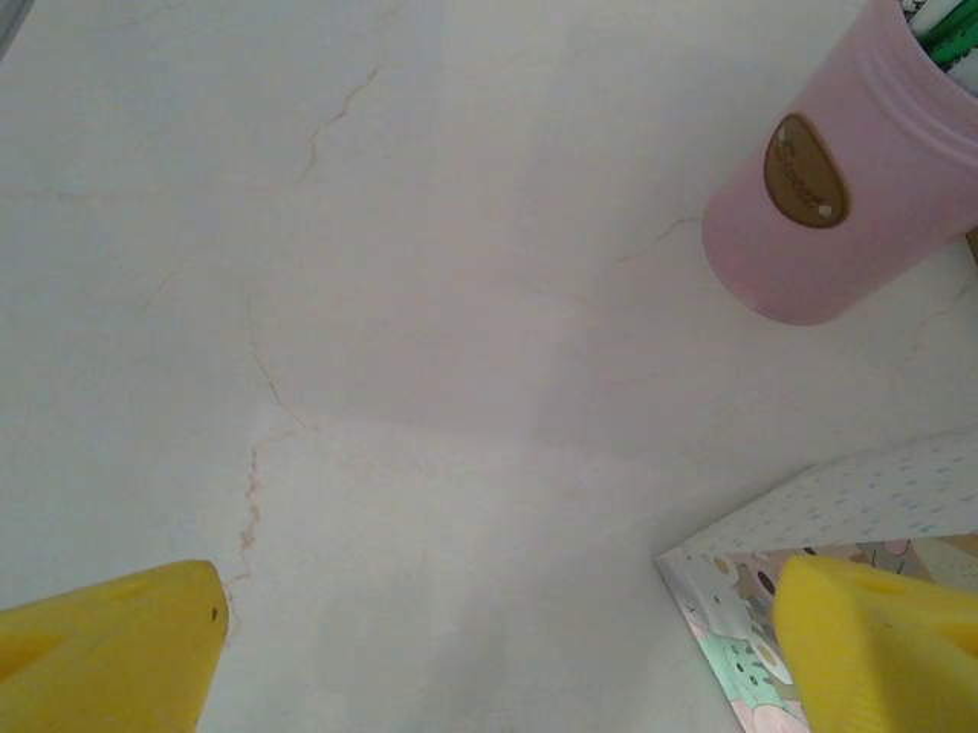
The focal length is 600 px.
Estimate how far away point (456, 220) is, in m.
0.34
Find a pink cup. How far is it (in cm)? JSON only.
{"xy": [861, 184], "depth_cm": 25.2}
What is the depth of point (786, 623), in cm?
9.2
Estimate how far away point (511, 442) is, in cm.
29.9
